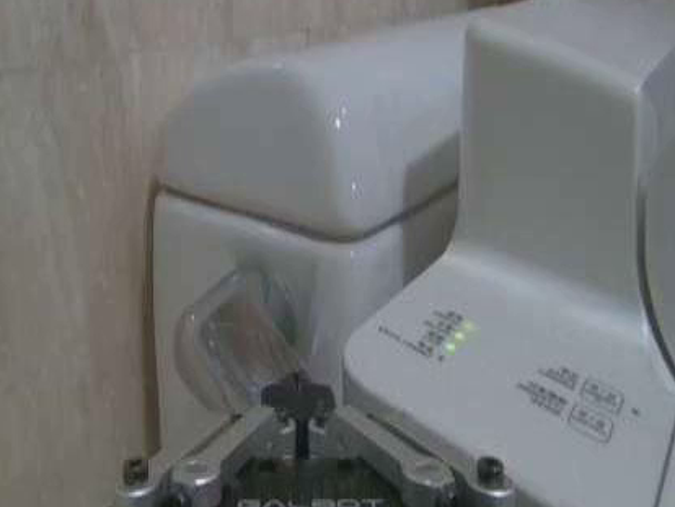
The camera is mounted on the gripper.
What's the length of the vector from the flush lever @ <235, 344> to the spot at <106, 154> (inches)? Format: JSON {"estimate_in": 6}
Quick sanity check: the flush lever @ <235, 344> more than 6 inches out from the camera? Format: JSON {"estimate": true}
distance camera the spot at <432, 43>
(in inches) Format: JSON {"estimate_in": 13}
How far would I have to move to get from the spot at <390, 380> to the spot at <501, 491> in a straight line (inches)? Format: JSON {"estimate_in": 2}
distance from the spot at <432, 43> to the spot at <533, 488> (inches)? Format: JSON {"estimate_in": 9}
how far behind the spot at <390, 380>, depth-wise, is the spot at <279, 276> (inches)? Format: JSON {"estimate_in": 4}
